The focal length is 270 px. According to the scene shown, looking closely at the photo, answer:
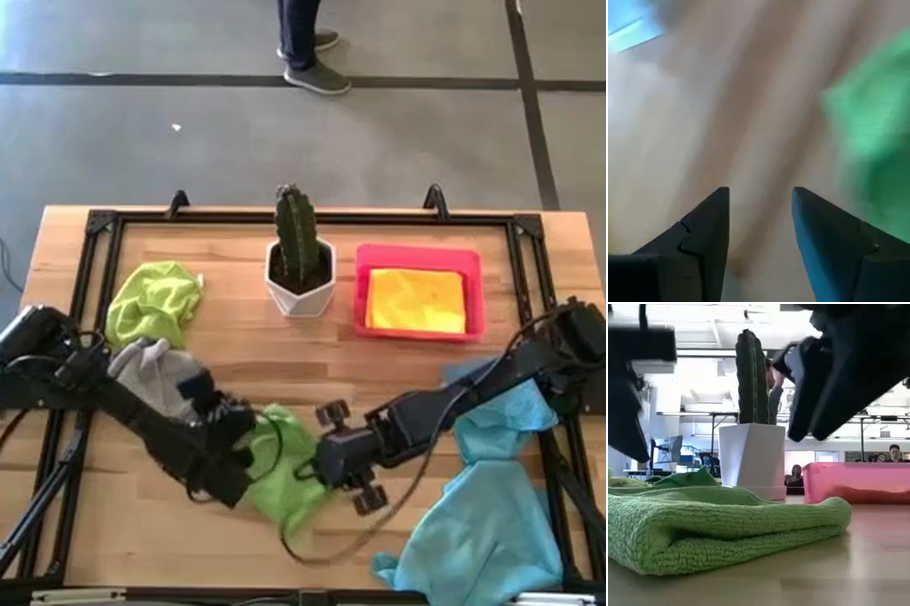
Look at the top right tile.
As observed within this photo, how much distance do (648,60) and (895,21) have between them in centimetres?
20.9

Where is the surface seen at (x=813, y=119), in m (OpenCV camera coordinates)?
(0.034, -0.020, 0.173)

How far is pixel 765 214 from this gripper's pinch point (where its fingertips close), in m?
0.066

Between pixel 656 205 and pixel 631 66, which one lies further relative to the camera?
pixel 631 66

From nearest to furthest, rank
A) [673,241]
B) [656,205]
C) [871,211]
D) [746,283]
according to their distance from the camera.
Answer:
[673,241] → [871,211] → [746,283] → [656,205]

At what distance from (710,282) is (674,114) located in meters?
0.183

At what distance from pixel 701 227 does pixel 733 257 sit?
0.118 m

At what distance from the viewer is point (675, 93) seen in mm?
232

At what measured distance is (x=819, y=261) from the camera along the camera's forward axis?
81mm

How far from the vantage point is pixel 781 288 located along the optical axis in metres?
0.159

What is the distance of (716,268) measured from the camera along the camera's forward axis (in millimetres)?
74

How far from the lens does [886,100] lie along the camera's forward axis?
6.06 inches

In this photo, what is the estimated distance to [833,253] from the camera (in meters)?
0.072

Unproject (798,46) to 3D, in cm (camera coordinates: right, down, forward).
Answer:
(2.6, -7.2, 18.9)

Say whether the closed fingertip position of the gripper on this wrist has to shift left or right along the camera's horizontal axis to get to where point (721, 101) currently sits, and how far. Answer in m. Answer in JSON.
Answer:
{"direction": "left", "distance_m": 0.031}

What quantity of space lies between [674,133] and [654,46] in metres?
0.100

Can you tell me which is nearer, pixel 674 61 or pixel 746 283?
pixel 746 283

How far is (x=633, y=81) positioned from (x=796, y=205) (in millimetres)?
230

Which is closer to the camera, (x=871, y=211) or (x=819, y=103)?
(x=871, y=211)

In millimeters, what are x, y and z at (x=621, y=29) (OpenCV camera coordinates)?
(-130, -116, 249)

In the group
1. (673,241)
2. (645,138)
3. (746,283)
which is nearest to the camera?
(673,241)

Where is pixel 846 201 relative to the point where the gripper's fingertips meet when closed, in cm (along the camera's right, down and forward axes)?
(4.6, 0.8, 4.4)

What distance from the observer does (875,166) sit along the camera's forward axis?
15.0 cm

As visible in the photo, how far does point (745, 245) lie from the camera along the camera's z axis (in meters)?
0.174

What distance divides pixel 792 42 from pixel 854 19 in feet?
0.133

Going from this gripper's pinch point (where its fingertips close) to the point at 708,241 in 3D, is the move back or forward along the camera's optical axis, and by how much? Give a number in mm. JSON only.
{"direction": "back", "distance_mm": 48}

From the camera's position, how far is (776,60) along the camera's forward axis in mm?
194
